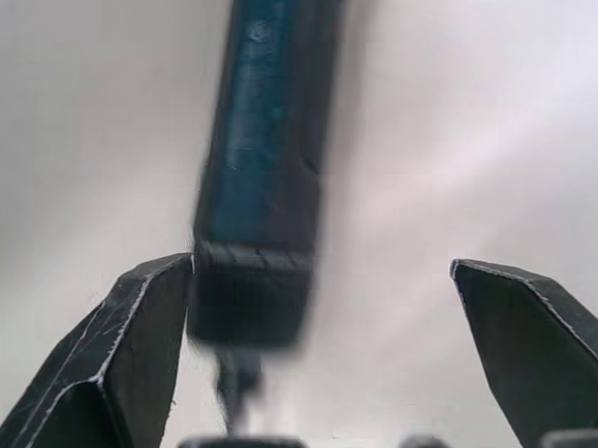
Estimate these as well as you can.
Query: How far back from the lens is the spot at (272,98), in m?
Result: 0.104
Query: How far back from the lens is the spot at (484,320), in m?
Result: 0.090
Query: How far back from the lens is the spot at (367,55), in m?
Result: 0.141
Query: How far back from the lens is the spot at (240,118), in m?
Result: 0.104
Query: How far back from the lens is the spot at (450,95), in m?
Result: 0.140
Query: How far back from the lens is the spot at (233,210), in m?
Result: 0.101
